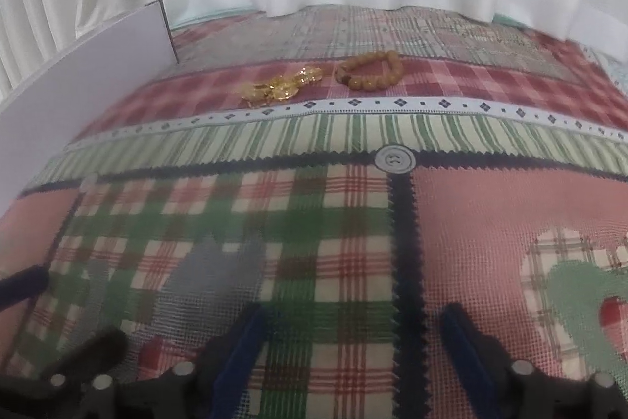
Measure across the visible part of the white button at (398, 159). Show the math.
True span ≈ 2.4 cm
Edges: (374, 159), (415, 159)
Span in pixels = 415 - 374 = 41 px
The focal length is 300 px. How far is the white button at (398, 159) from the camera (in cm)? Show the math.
Depth = focal length · true span / span in pixels = 300 · 2.4 / 41 = 17.6 cm
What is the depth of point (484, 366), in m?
0.074
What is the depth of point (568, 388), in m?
0.058
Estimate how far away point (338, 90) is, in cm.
22.7
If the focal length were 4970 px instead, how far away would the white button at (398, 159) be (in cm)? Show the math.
Depth = focal length · true span / span in pixels = 4970 · 2.4 / 41 = 290.9 cm
